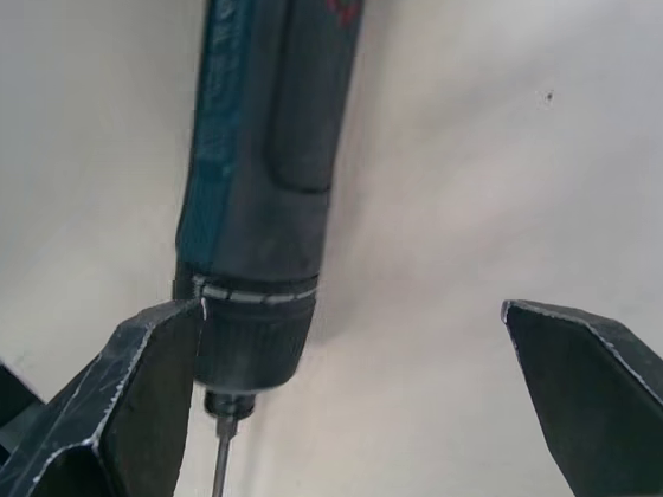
<question>At what distance from the camera does pixel 198,228 appear in mm? Roughly is fine. Don't use digits.</question>
<answer>One hundred sixteen millimetres.</answer>
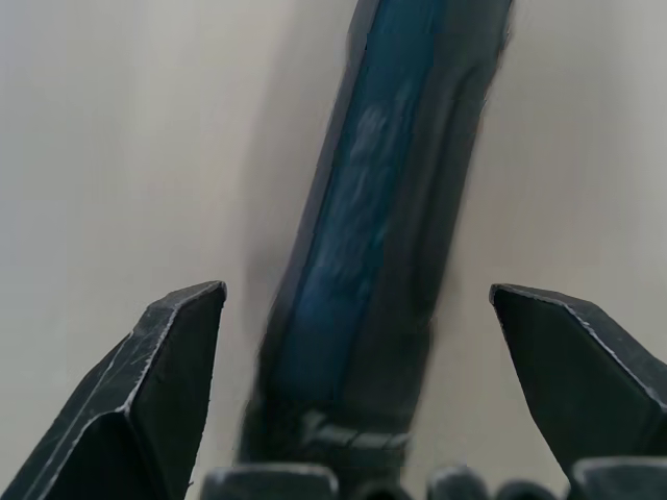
<question>At what distance from the camera does pixel 381,124 appear in mm? Roughly is fine. Don't use digits.</question>
<answer>Eighty-eight millimetres.</answer>
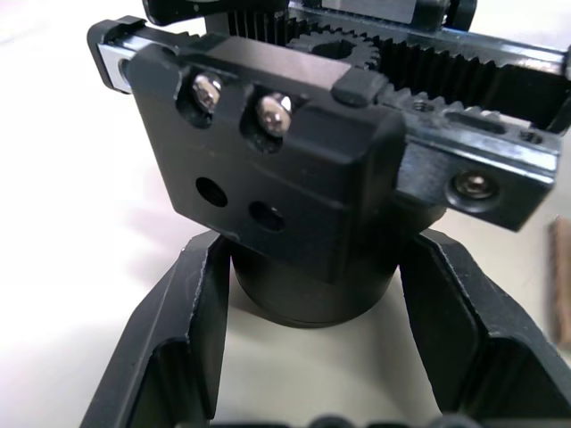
<question>At what distance from the camera does pixel 209,276 appear in mm? Roughly is fine. Don't use digits.</question>
<answer>Seventy-one millimetres.</answer>
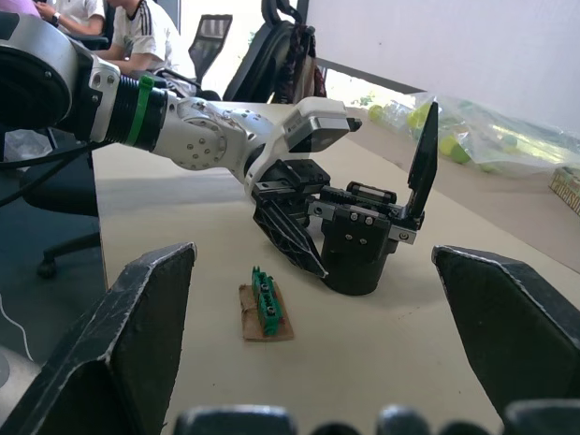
<question>At what distance from the camera does pixel 322,274 appear in mm? Roughly is fine. Don't use digits.</question>
<answer>Two hundred sixty-one millimetres.</answer>
